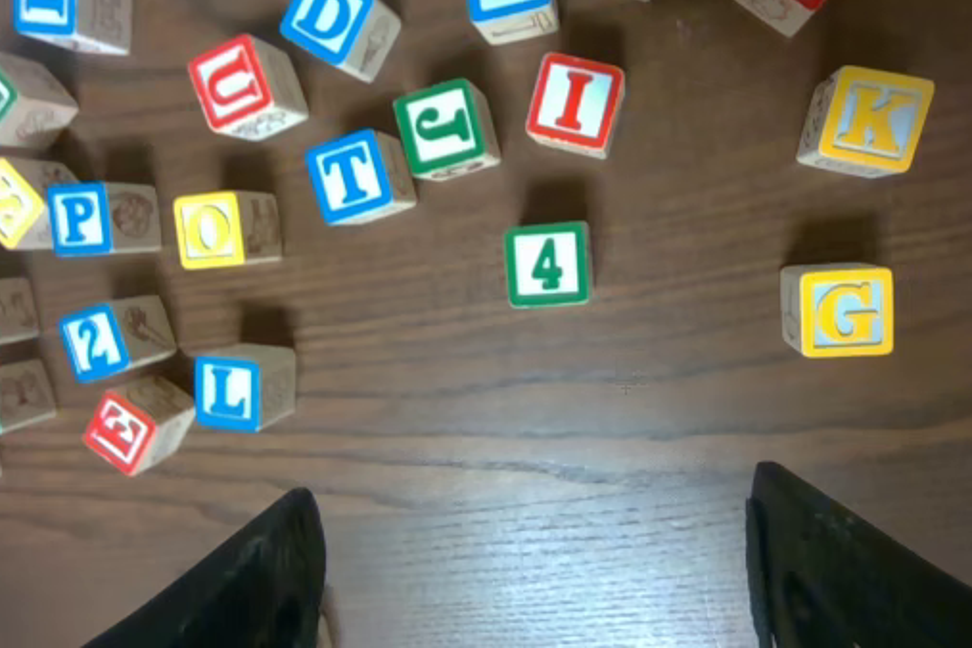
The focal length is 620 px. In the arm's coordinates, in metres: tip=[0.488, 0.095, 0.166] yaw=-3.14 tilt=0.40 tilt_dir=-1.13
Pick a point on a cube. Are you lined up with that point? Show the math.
Cube: pixel (342, 25)
Going straight down, the gripper lands at: (592, 357)
Error right in the image ≈ -0.094 m
Error up in the image ≈ 0.129 m
Image right, in the arm's axes = (cos(yaw), sin(yaw)) = (cos(-3.14), sin(-3.14)) = (-1.000, -0.002)
Image up, in the arm's axes = (-sin(yaw), cos(yaw)) = (0.002, -1.000)
Move = error right * image right + error up * image up = -0.094 * (-1.000, -0.002) + 0.129 * (0.002, -1.000) = (0.094, -0.129) m
New position = tip + move = (0.488, 0.095) + (0.094, -0.129) = (0.582, -0.034) m
Length of the move = sqrt(0.094^2 + (-0.129)^2) = 0.160 m
Lined up (within 0.02 m)? 0.160 >= 0.02, so no
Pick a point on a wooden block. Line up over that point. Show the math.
Wooden block: pixel (146, 409)
Going straight down, the gripper lands at: (592, 357)
Error right in the image ≈ -0.195 m
Error up in the image ≈ -0.027 m
Image right, in the arm's axes = (cos(yaw), sin(yaw)) = (cos(-3.14), sin(-3.14)) = (-1.000, -0.002)
Image up, in the arm's axes = (-sin(yaw), cos(yaw)) = (0.002, -1.000)
Move = error right * image right + error up * image up = -0.195 * (-1.000, -0.002) + (-0.027) * (0.002, -1.000) = (0.195, 0.027) m
New position = tip + move = (0.488, 0.095) + (0.195, 0.027) = (0.683, 0.122) m
Length of the move = sqrt(0.195^2 + 0.027^2) = 0.197 m
Lined up before moving (within 0.02 m)? 0.197 >= 0.02, so no
